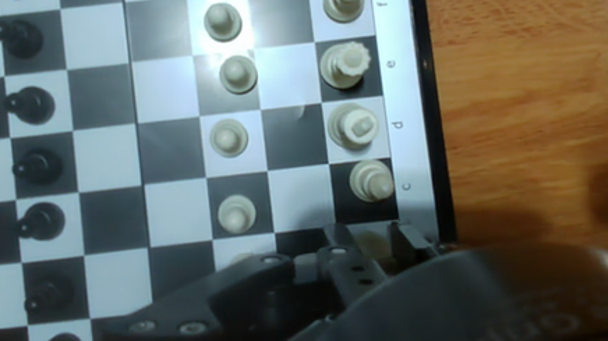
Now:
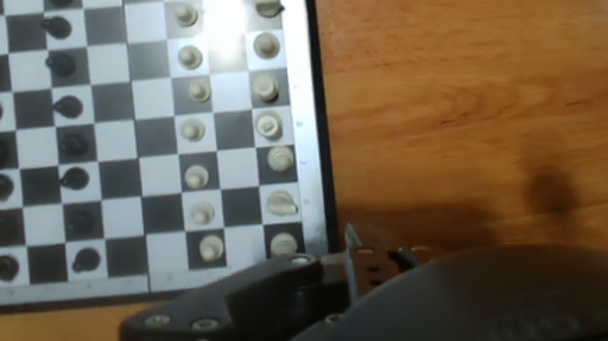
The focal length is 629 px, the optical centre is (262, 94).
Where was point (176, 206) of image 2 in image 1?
[204, 262]
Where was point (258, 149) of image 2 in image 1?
[333, 167]
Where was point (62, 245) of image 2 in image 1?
[22, 328]
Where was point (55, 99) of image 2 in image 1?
[9, 94]
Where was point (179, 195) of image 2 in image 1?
[208, 244]
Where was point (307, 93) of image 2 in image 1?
[409, 76]
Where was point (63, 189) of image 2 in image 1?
[23, 240]
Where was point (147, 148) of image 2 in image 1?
[156, 169]
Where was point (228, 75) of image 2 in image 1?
[282, 50]
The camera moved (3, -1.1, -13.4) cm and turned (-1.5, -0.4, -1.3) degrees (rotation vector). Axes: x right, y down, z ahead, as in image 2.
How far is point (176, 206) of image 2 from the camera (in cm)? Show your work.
Match in image 1: (204, 262)
Lens distortion: small
Corrected for the turn = (204, 262) rotated by (1.5, 0.4, 1.3) degrees = (205, 243)
Shift in y = 243 - 206 = 37 px
Pixels from centre = 243 - 94 = 149 px
Depth = (focal length × move down - pixels from centre × move ahead) / shift = (629 × (-1.1) - 149 × (-13.4)) / 37 = (-691.9 - (-1996.6)) / 37 = 1304.7 / 37 = 35.3 cm
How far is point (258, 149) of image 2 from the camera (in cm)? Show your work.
Match in image 1: (333, 167)
Lens distortion: small
Corrected for the turn = (333, 167) rotated by (1.5, 0.4, 1.3) degrees = (336, 152)
Shift in x = 336 - 258 = 78 px
Pixels from centre = 336 - 262 = 74 px
Depth = (focal length × move right - pixels from centre × move ahead) / shift = (629 × 3 - 74 × (-13.4)) / 78 = (1887 - (-991.6)) / 78 = 2878.6 / 78 = 36.9 cm
